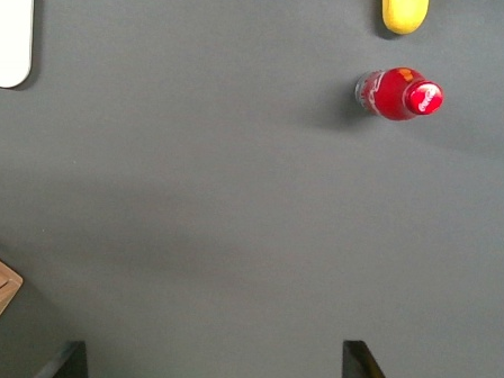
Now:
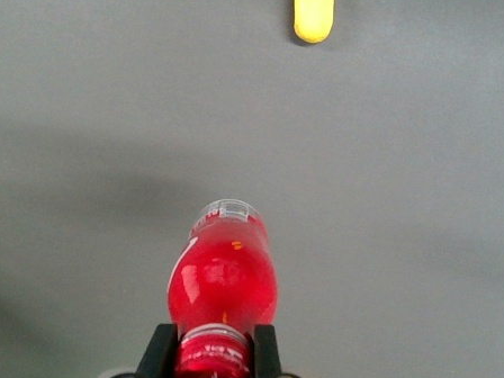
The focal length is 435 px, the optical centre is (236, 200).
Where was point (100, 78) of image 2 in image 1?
[179, 74]
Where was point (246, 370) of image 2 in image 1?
moved
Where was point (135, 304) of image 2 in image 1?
[202, 312]
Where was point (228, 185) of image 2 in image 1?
[307, 183]
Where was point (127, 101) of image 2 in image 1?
[205, 98]
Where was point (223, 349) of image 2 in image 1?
moved
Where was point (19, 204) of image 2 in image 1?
[86, 206]
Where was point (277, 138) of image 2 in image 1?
[359, 134]
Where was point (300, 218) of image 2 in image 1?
[381, 218]
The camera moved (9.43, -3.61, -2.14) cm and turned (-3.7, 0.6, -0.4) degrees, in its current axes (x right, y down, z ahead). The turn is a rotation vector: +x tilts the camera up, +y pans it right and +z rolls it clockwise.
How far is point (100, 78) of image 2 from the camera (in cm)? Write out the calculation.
Same point in image 1: (179, 74)
Lens distortion: small
Corrected for the turn = (179, 74) rotated by (3.7, -0.6, 0.4) degrees = (174, 42)
Shift in x = 174 − 100 = 74 px
Pixels from centre = 174 − 236 = -62 px
Depth = (focal length × move right − pixels from centre × move ahead) ÷ shift = (435 × 9.43 − (-62) × (-2.14)) ÷ 74 = (4102.05 − 132.68) ÷ 74 = 3969.37 ÷ 74 = 53.6 cm
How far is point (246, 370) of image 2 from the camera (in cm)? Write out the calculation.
Same point in image 1: it moved, so can't triangulate
Estimated depth ≈ 12.3 cm
